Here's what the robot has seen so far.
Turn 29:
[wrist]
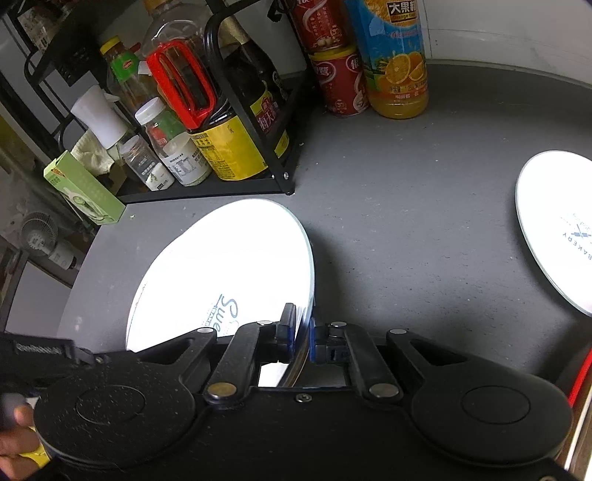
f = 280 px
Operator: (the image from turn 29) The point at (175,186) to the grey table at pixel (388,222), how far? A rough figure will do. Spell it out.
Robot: Thirty centimetres.
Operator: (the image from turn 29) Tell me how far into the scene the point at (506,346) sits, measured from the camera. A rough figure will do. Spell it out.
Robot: Fifteen centimetres.
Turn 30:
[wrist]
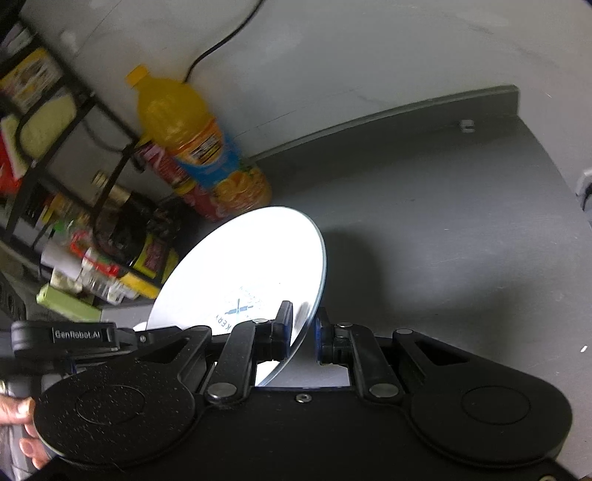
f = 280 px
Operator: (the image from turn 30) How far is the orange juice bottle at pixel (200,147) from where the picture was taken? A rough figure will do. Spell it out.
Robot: Thirty centimetres.
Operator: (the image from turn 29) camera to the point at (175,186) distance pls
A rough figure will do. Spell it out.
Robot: Thirty-six centimetres.
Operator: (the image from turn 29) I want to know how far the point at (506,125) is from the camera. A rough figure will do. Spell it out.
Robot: Twenty-four centimetres.
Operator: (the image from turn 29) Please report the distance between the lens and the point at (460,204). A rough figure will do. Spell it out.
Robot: Twenty-two centimetres.
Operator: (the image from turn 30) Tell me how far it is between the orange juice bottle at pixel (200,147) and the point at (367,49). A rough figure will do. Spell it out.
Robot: Twenty-four centimetres.
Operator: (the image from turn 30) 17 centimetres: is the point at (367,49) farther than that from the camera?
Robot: Yes.
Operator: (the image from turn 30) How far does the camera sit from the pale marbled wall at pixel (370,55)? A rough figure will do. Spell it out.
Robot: Twenty-seven centimetres.
